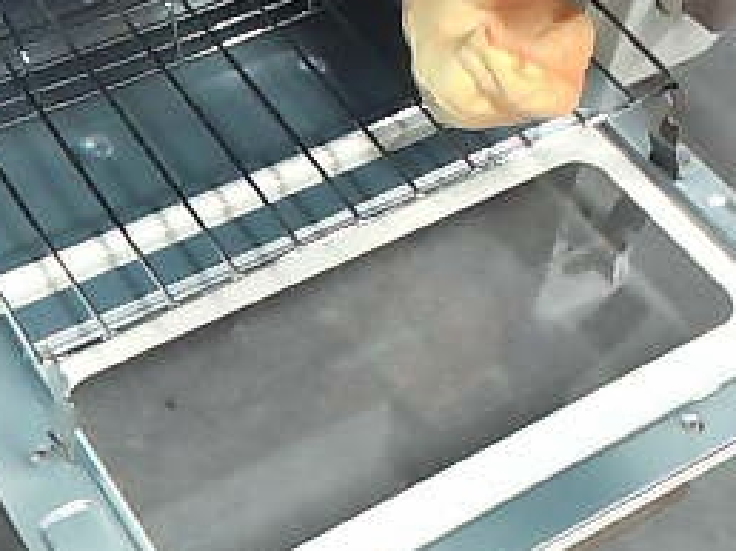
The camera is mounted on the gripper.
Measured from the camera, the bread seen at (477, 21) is 16.3 in away.
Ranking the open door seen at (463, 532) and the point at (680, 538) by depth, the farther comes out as the point at (680, 538).
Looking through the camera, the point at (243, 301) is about 18.3 in away.
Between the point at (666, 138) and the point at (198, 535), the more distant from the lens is the point at (666, 138).
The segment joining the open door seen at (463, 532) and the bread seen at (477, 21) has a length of 6.2 in.
